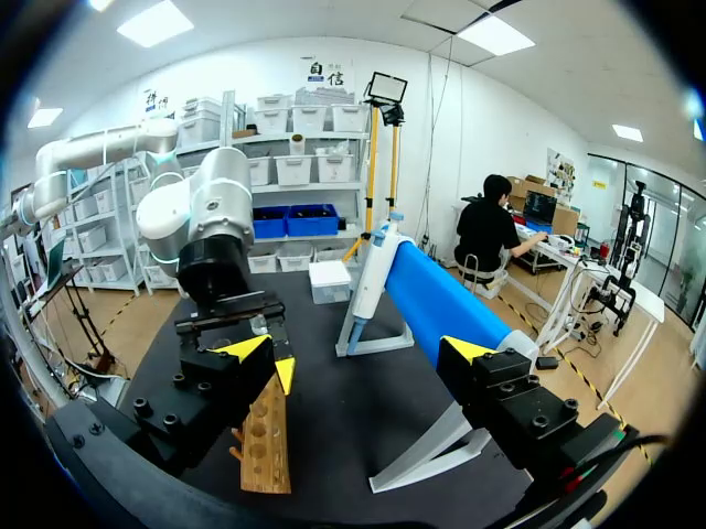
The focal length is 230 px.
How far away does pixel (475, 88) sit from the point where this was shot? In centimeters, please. 210 cm.
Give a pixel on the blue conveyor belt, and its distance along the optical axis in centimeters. (441, 300), 19 cm
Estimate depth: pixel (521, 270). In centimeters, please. 256 cm.
